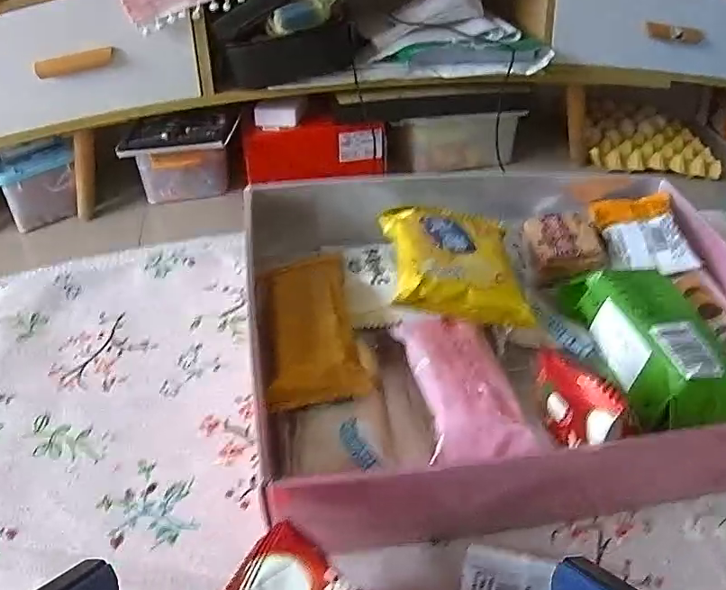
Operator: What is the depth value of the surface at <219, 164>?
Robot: 1.066 m
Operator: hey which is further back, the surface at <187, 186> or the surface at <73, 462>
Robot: the surface at <187, 186>
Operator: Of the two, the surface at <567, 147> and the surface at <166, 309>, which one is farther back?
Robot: the surface at <567, 147>
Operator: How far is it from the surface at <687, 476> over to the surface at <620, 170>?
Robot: 1.058 m
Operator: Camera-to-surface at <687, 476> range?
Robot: 0.234 m
